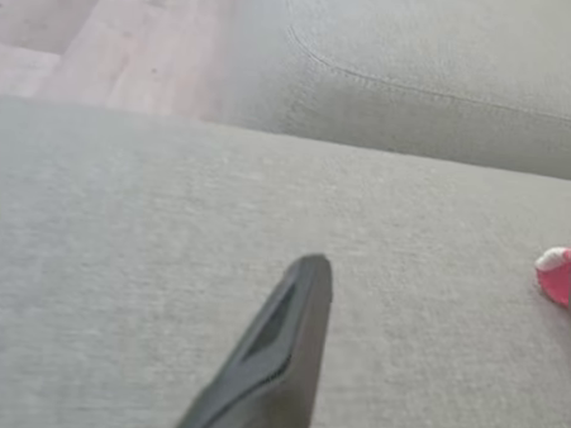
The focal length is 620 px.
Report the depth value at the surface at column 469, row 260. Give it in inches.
about 10.1 in

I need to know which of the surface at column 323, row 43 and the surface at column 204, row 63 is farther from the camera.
the surface at column 204, row 63

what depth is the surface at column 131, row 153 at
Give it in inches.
about 11.5 in

